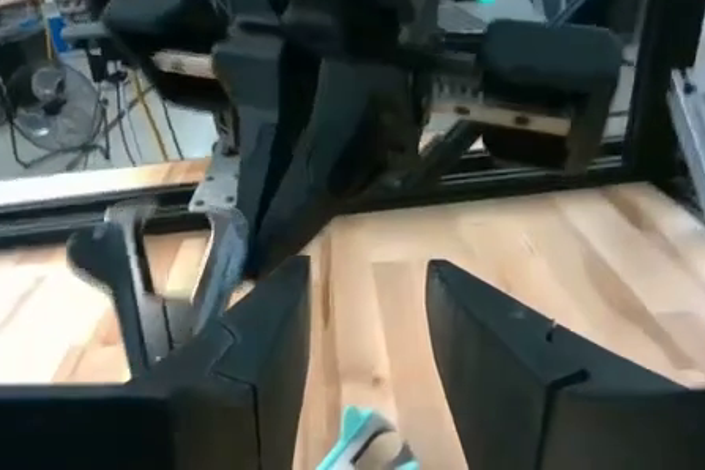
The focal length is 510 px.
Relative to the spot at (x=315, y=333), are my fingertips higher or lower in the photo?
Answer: Higher
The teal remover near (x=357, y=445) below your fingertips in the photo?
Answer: Yes
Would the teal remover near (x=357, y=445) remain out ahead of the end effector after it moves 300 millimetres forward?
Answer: No
